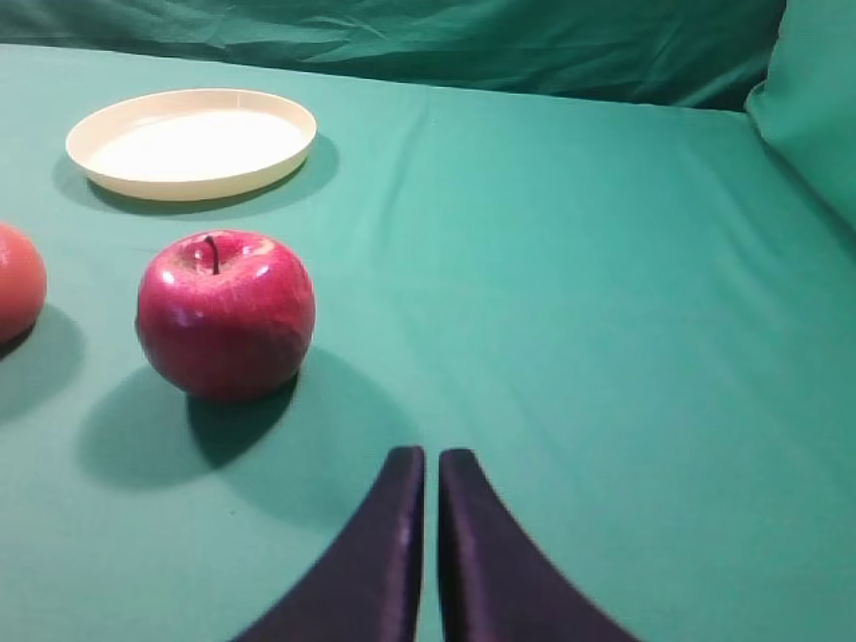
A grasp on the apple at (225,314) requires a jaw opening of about 76 mm.
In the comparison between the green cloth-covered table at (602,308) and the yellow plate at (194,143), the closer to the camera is the green cloth-covered table.
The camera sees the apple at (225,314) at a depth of 273 mm.
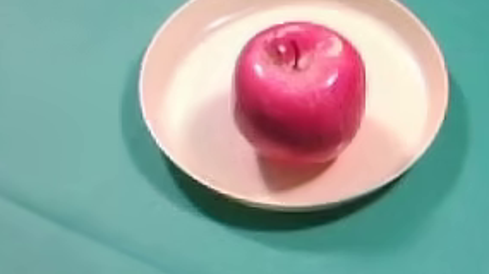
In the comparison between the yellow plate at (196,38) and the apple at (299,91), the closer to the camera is the apple.
